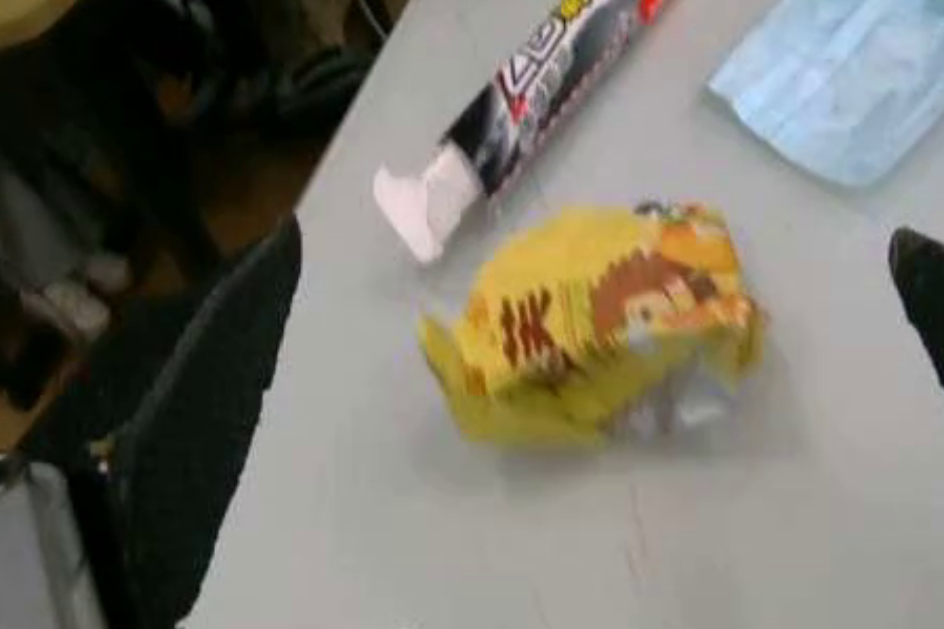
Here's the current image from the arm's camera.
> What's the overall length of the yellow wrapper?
0.096 m
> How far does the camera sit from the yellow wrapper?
0.205 m
